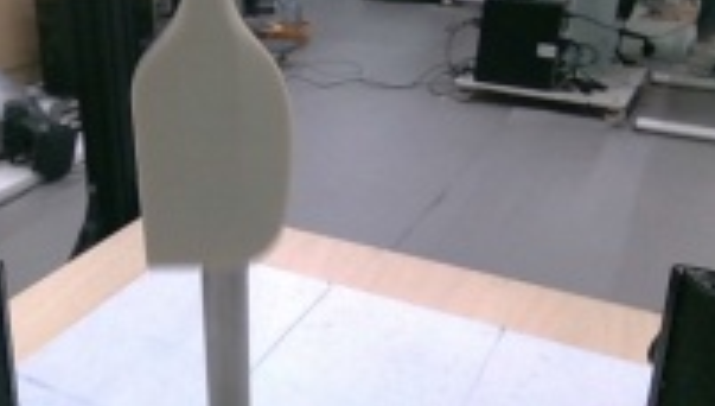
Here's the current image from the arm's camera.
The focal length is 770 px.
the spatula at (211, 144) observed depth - 0.24 metres
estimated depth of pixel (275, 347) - 0.49 metres
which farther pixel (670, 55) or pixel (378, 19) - Pixel (378, 19)
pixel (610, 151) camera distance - 2.77 metres
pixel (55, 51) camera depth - 3.08 metres
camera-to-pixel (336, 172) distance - 2.50 metres
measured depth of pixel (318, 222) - 2.17 metres
